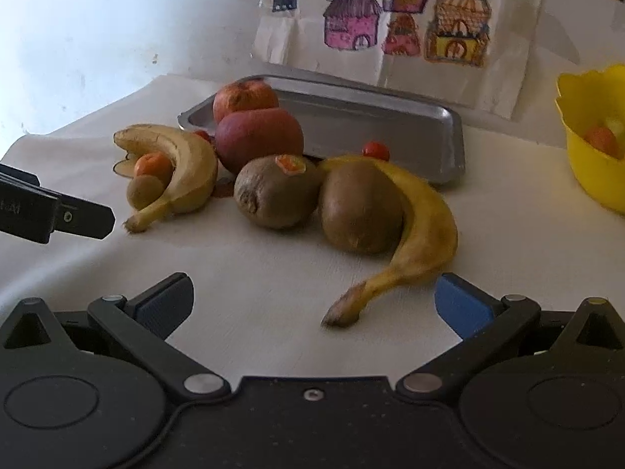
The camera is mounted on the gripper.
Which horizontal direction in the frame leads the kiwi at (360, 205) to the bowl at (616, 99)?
right
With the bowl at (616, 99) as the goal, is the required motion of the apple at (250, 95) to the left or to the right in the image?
right
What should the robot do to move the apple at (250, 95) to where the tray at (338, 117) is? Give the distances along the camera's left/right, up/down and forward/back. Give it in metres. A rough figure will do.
0.09 right, 0.00 down, 0.10 forward
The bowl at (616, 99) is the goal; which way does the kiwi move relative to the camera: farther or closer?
farther
